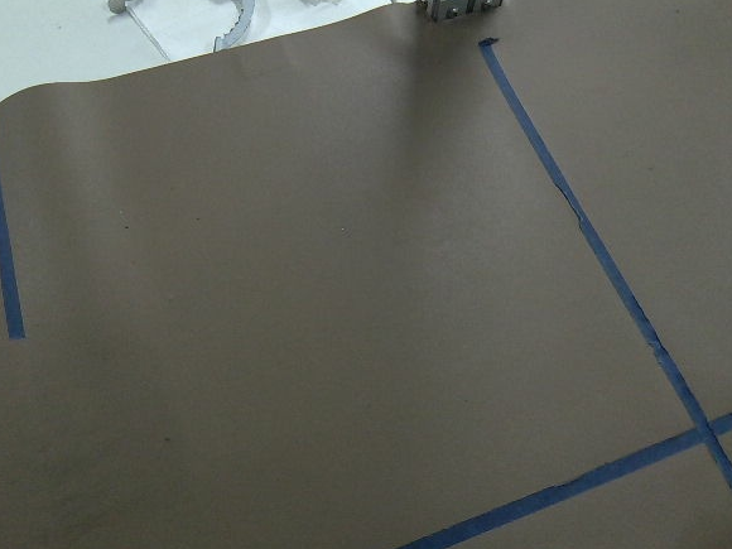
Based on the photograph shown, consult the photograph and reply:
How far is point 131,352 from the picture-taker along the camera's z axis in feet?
1.25

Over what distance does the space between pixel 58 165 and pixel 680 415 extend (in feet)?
1.54

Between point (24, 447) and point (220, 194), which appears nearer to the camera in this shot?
point (24, 447)

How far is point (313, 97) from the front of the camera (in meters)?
0.47

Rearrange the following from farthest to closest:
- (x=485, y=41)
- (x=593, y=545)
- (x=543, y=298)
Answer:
(x=485, y=41) > (x=543, y=298) > (x=593, y=545)

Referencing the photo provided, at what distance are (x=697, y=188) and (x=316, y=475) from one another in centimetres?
35.5

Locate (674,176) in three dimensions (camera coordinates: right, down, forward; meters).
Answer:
(0.238, -0.076, 0.460)

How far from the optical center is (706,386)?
0.39m

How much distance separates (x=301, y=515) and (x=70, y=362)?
178 mm

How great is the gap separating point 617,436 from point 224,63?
40.3 centimetres

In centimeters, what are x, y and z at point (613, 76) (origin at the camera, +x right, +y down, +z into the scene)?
(20.7, -16.5, 49.6)

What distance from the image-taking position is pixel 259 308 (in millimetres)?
397

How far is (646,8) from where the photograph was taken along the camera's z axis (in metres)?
0.53

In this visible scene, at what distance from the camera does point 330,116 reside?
1.520 ft

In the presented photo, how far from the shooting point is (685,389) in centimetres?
39.2

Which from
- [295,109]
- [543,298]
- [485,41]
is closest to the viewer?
[543,298]

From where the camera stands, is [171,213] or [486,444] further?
[171,213]

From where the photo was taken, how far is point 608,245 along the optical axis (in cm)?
43.2

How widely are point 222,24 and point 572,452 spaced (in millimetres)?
530

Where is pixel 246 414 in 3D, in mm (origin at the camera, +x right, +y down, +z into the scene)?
(-75, 89, 369)

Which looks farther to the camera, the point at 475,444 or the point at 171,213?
the point at 171,213

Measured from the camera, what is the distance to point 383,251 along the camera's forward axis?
0.42 meters

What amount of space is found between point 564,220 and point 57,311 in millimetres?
363
